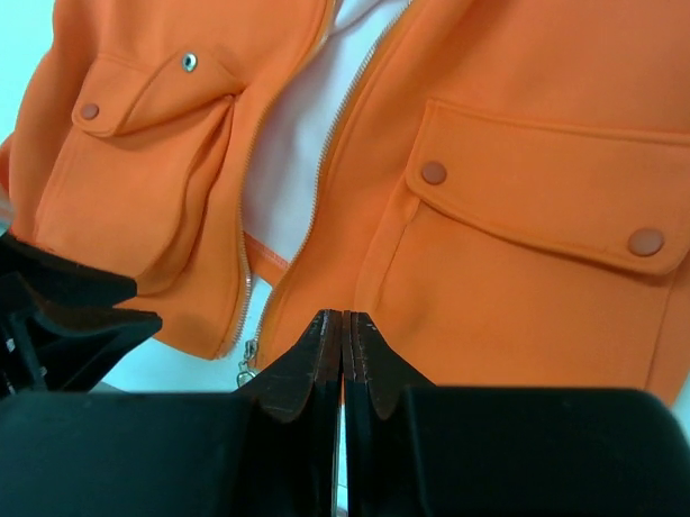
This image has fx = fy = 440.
Query: depth check: point column 293, row 209 vs point column 523, row 251, which is farther
Result: point column 293, row 209
Query: Please verify whether the lens is less than 0.58 inches from point column 412, row 415.
Result: nope
Query: Is distance camera to point column 163, row 150 smaller than 10 inches?
Result: nope
Query: What depth does the camera see point column 613, row 283 at? No need to be exact.
Result: 9 inches
Query: From where this photo was taken, how far away is point column 94, row 145? No need to be exact.
Result: 14 inches
Query: I need to know if point column 450, row 408 is closer than 2 inches to the camera.
Result: yep
